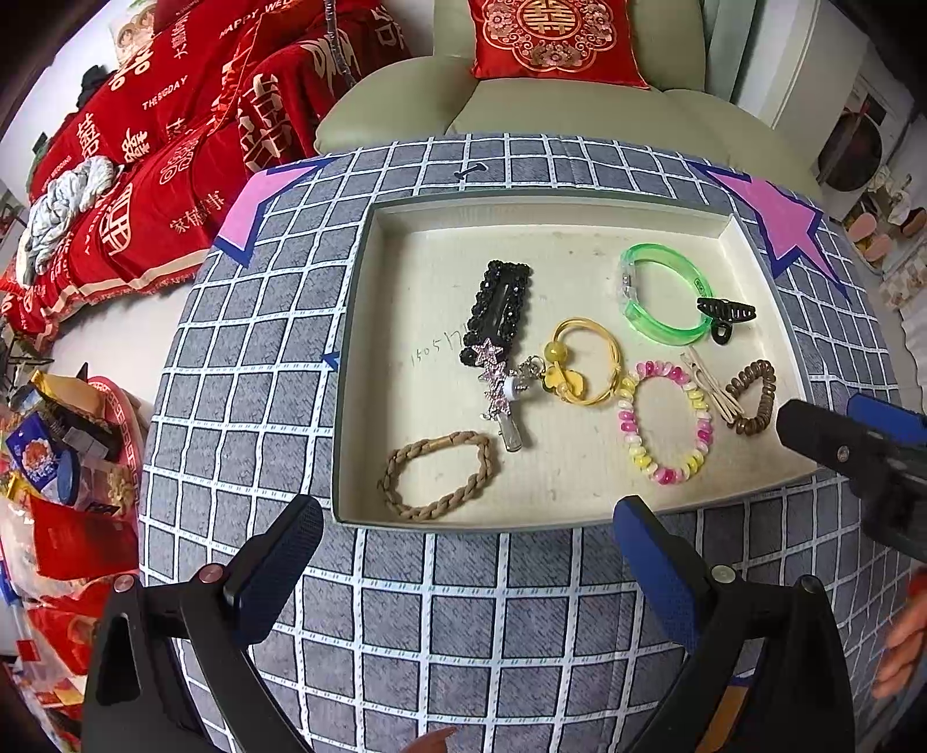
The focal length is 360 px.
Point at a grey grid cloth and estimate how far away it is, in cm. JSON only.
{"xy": [529, 642], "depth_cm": 16.0}
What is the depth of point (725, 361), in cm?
20.0
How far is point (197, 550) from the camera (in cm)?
18.5
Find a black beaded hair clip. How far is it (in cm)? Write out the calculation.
Position in the image: (500, 299)
Edges: (471, 308), (518, 321)
Span in pixels = sqrt((518 - 471)^2 + (321 - 308)^2) = 49 px
True span ≈ 2.9 cm
Depth = focal length * true span / span in pixels = 360 * 2.9 / 49 = 21.3 cm
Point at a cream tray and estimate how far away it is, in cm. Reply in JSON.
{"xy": [407, 388], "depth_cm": 20.9}
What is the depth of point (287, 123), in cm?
54.2
